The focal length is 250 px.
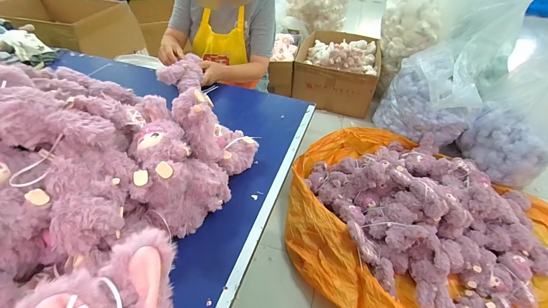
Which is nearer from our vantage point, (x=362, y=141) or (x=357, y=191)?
(x=357, y=191)

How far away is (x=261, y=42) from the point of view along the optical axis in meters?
0.936

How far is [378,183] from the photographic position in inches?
39.24

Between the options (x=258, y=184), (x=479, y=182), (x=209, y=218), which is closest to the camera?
(x=209, y=218)

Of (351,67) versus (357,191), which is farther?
(351,67)

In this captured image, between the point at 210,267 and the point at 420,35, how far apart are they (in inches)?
55.72

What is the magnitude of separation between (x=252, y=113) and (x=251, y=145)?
0.236 meters

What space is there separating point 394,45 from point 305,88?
53.4cm

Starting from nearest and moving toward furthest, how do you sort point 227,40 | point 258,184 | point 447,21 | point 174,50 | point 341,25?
point 258,184 < point 174,50 < point 227,40 < point 447,21 < point 341,25

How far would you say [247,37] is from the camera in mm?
942

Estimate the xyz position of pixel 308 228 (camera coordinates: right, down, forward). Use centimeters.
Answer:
(12.9, 28.3, 95.4)

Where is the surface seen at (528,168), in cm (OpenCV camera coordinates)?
(107.3, 6.0, 106.1)

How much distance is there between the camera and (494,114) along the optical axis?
1140 mm

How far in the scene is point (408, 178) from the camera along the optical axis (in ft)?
3.126

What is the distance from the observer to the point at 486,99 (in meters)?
1.187

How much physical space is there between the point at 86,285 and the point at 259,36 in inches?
35.89

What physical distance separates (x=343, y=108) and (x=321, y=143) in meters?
0.430

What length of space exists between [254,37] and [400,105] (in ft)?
2.591

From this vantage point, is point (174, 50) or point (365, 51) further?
point (365, 51)

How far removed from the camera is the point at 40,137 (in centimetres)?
37.3

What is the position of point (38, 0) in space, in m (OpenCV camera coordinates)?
(-1.378, -0.901, 1.477)

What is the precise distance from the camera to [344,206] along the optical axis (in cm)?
96.0

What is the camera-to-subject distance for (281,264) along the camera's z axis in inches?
37.16
